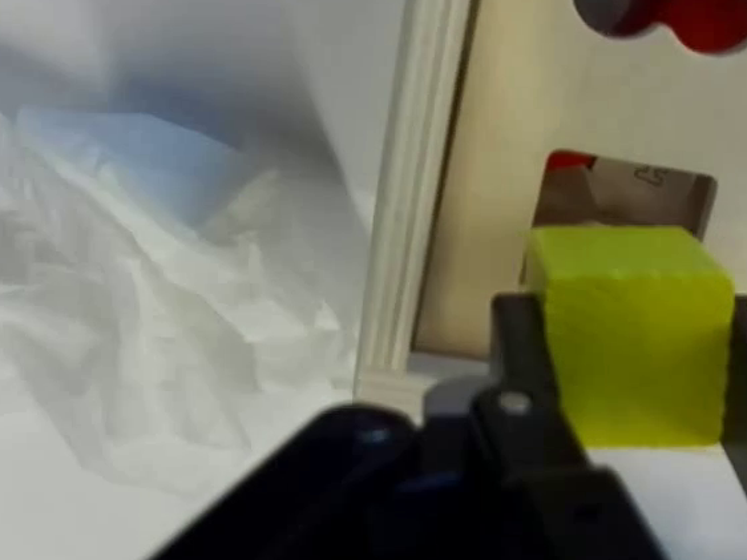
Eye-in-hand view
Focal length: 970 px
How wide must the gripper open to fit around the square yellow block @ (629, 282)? 29 millimeters.
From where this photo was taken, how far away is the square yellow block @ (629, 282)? 151 millimeters.
